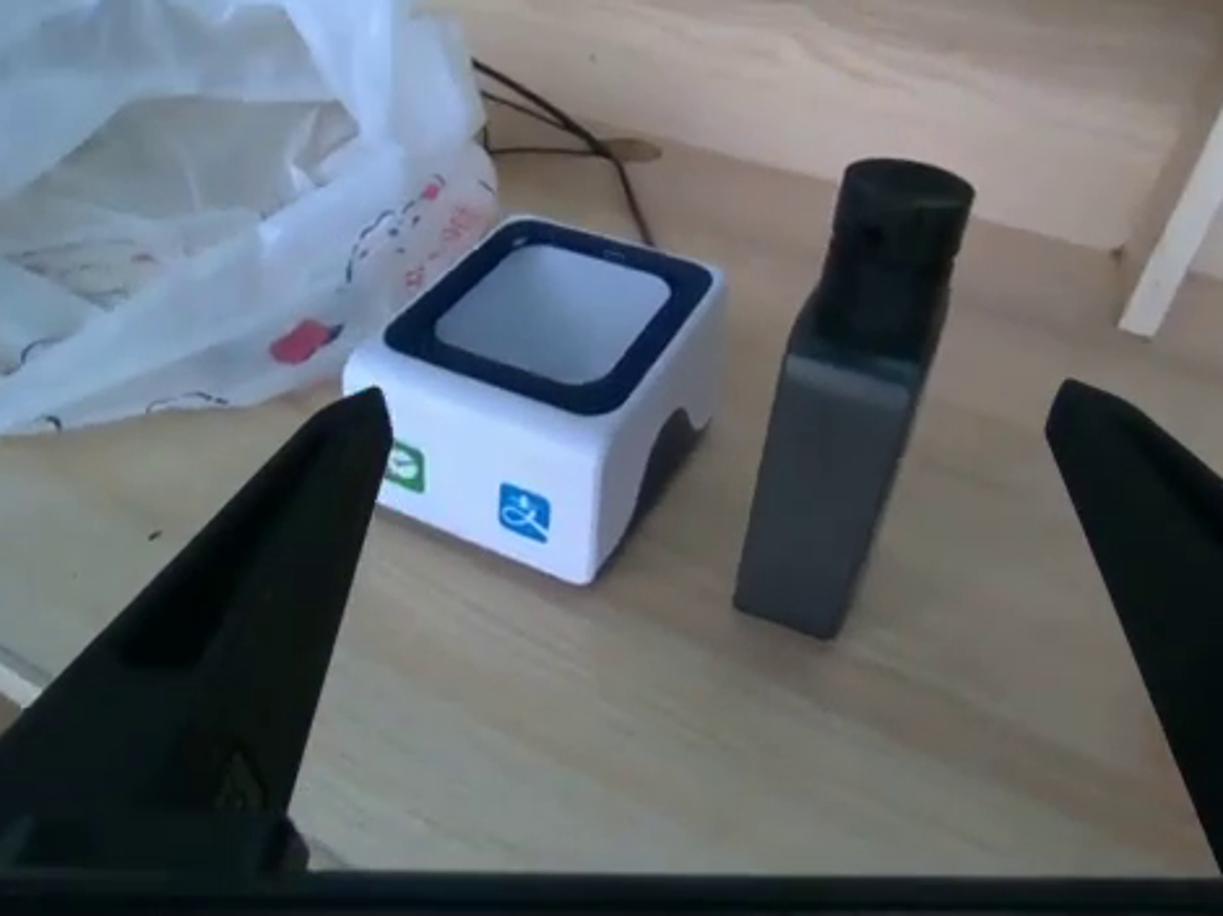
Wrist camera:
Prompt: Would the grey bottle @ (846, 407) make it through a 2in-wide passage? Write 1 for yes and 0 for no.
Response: 1

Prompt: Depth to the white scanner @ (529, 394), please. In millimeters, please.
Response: Roughly 263mm.

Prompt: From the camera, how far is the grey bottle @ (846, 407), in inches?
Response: It's roughly 8.7in from the lens.

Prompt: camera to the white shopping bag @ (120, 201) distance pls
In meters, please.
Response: Depth: 0.471m.

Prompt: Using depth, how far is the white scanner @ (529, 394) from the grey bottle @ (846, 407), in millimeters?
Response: It comes to 98mm.

